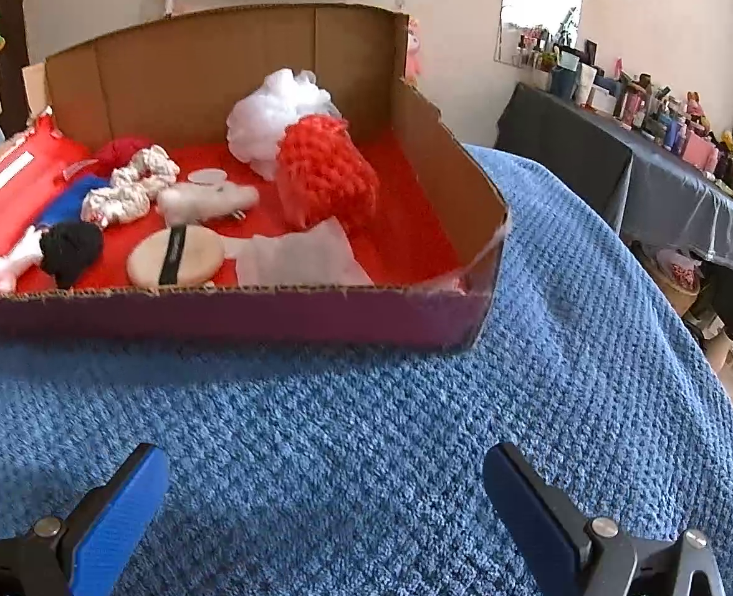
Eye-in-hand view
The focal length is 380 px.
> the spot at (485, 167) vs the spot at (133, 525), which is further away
Looks like the spot at (485, 167).
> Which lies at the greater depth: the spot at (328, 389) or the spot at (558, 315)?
The spot at (558, 315), I'd say.
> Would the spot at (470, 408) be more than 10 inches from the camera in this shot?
nope
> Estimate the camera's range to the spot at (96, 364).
It's about 5.3 inches away.
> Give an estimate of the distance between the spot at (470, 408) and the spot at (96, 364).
Around 6.3 inches.
